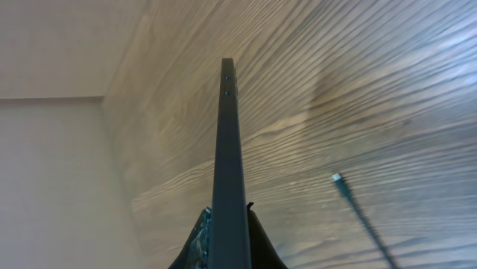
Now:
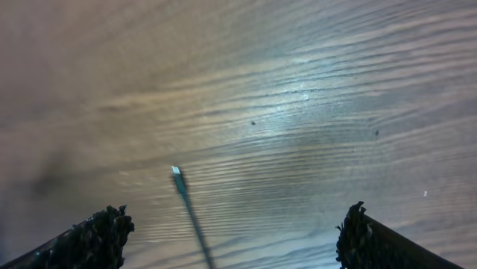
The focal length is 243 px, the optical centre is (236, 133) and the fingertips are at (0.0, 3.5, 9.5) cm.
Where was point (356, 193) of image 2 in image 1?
out of view
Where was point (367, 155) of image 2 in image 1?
out of view
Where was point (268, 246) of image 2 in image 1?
[459, 248]
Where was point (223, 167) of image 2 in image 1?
[383, 169]
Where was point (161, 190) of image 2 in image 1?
[326, 195]
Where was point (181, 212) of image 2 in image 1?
[349, 213]
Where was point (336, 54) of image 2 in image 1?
out of view
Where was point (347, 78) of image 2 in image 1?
out of view
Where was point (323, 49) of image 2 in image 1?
out of view
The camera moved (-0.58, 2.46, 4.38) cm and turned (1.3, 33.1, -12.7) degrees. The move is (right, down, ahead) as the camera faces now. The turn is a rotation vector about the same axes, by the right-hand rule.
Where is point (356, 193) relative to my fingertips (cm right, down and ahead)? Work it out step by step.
Same point in image 1: out of view, so can't triangulate
Depth by eye ≈ 20.8 cm
Right of the camera = (x - centre x) × depth / focal length = (356 - 236) × 20.8 / 243 = 10.3 cm
Down from the camera = (y - centre y) × depth / focal length = (193 - 133) × 20.8 / 243 = 5.1 cm
Offset = (right, down, depth) - fingertips = (10.3, 5.1, 20.8) - (0.0, 3.5, 9.5) = (10.3, 1.6, 11.3) cm
Between the fingers? no
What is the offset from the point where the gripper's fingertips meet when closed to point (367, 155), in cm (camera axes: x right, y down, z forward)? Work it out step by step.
Same point in image 1: out of view, so can't triangulate
Depth by eye ≈ 20.6 cm
Right of the camera ≈ 11.3 cm
Down from the camera ≈ 1.8 cm
Offset = (right, down, depth) - fingertips = (11.3, 1.8, 20.6) - (0.0, 3.5, 9.5) = (11.3, -1.7, 11.1) cm
Between the fingers? no
